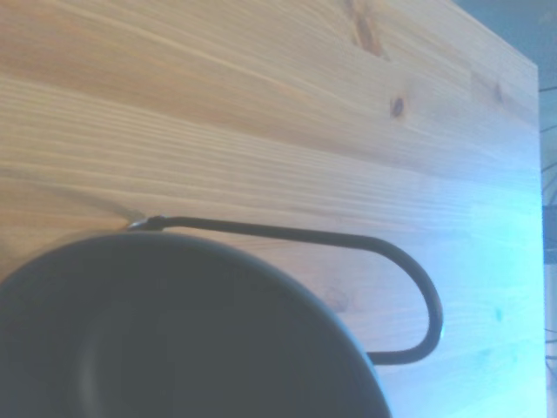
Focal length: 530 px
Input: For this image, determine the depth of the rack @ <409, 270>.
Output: 0.164 m
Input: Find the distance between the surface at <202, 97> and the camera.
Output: 0.277 m
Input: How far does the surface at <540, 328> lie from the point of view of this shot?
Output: 0.597 m
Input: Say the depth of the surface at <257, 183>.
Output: 0.302 m
